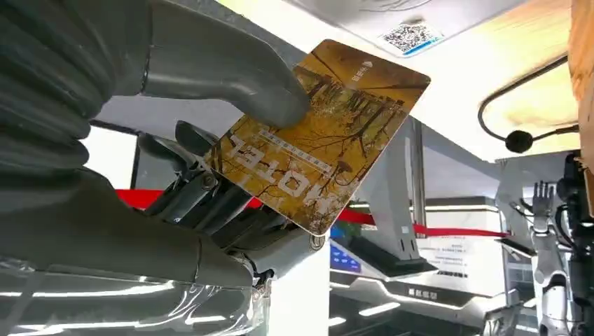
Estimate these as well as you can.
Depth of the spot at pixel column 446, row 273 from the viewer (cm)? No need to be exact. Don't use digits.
Six hundred forty-eight centimetres.
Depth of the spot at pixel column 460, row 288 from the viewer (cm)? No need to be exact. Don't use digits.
Six hundred twenty-six centimetres.
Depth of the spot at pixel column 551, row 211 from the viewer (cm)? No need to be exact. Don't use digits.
One hundred fifty-six centimetres.
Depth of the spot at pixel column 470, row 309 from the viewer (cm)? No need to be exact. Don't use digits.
Six hundred seven centimetres.
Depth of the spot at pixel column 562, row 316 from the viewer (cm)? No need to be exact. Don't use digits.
One hundred forty-four centimetres.
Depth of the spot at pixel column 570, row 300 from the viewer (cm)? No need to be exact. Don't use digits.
One hundred forty-five centimetres.
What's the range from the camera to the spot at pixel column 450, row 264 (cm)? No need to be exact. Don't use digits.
Six hundred forty-six centimetres.
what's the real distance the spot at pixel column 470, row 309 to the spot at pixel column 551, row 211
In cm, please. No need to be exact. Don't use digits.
Five hundred sixty-four centimetres.
